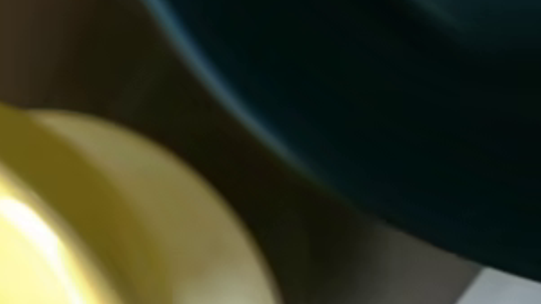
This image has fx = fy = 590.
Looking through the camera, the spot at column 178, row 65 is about 18.1 centimeters away.
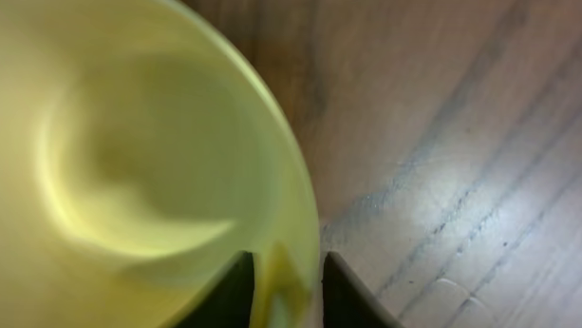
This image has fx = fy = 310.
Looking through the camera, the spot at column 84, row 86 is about 10.8 centimeters away.
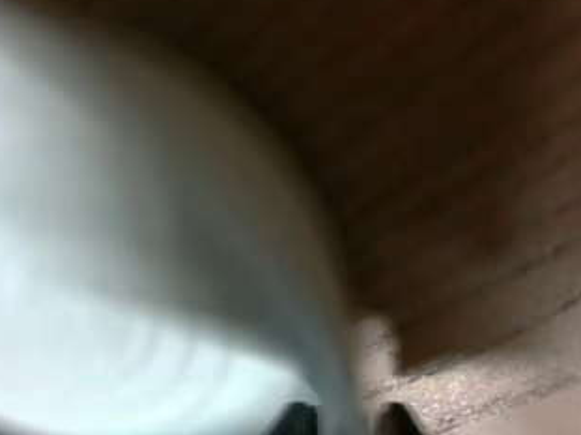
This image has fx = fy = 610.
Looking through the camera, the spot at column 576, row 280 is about 9.1 centimeters away.
